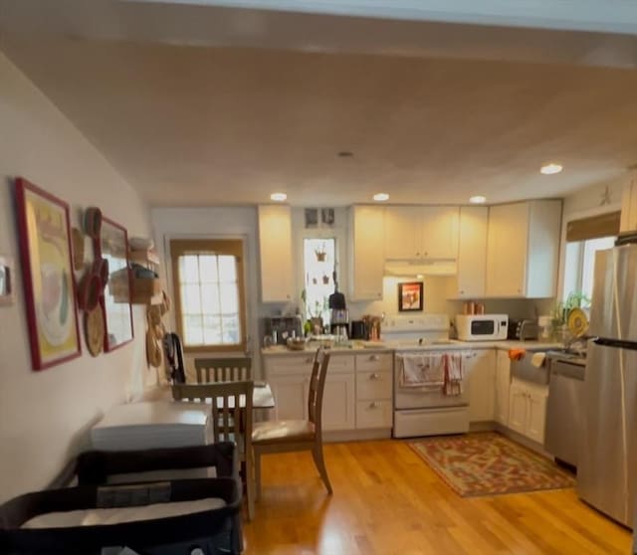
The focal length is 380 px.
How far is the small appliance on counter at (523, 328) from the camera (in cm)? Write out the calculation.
Edge pixels: (507, 330), (538, 330)
Real size ≈ 31.8 cm
Size in the image = 538 - 507 = 31 px
Depth = focal length · real size / size in the image = 380 · 31.8 / 31 = 389.8 cm
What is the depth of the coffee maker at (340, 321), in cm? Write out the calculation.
Edge pixels: (346, 309), (347, 338)
Real size ≈ 31.0 cm
Size in the image = √((347 - 346)² + (338 - 309)²) = 29 px
Depth = focal length · real size / size in the image = 380 · 31.0 / 29 = 406.2 cm
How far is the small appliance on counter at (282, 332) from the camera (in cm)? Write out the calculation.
Edge pixels: (261, 330), (302, 330)
Real size ≈ 42.4 cm
Size in the image = 302 - 261 = 41 px
Depth = focal length · real size / size in the image = 380 · 42.4 / 41 = 393.0 cm
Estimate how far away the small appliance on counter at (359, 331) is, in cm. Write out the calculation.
Edge pixels: (359, 319), (359, 339)
Real size ≈ 21.5 cm
Size in the image = 339 - 319 = 20 px
Depth = focal length · real size / size in the image = 380 · 21.5 / 20 = 408.5 cm
